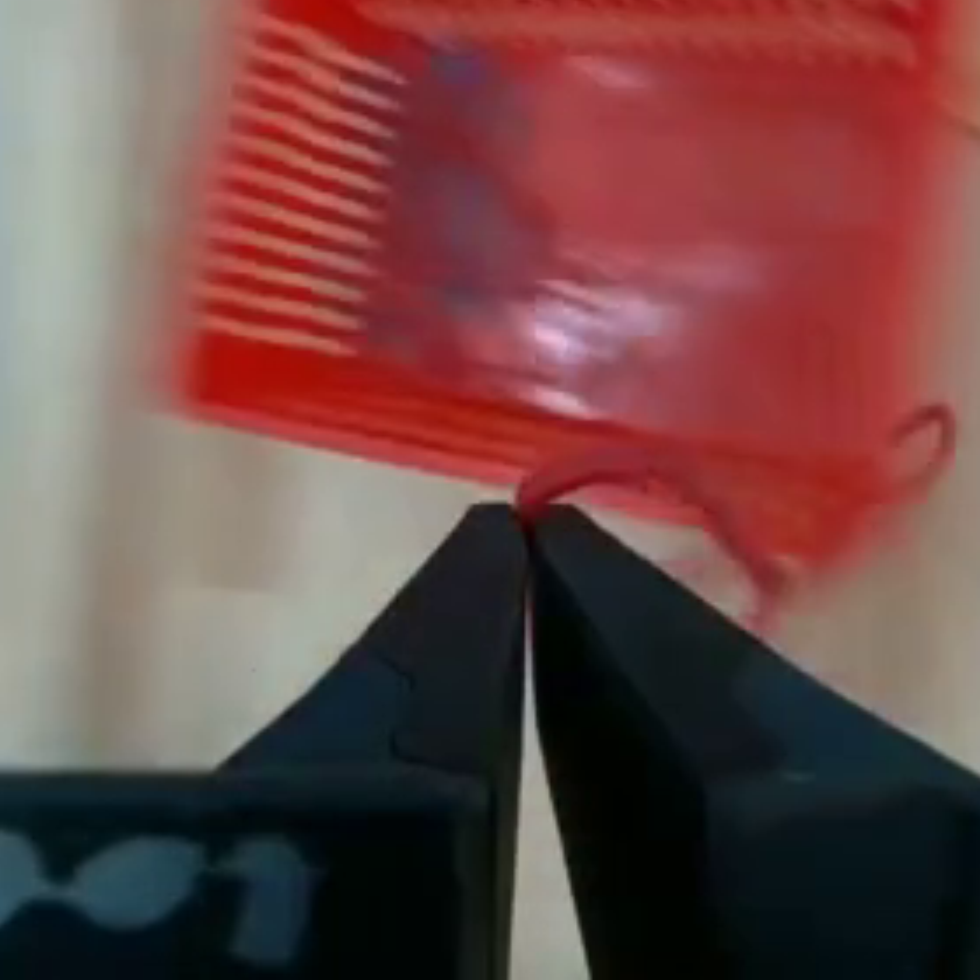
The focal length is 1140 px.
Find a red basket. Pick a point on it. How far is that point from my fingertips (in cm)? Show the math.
Where the fingertips would meet: pixel (536, 559), depth: about 11.0 cm
Red basket: pixel (582, 159), depth: about 27.7 cm
Forward = object depth - fingertip depth = 27.7 - 11.0 = 16.7 cm
Right of the fingertips: about 2.7 cm
Down from the fingertips: about -6.8 cm
Distance = sqrt(forward^2 + right^2 + down^2) = sqrt(16.7^2 + 2.7^2 + (-6.8)^2) = 18.2 cm
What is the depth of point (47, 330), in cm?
34.9
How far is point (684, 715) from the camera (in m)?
0.066
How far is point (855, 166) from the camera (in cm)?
25.0
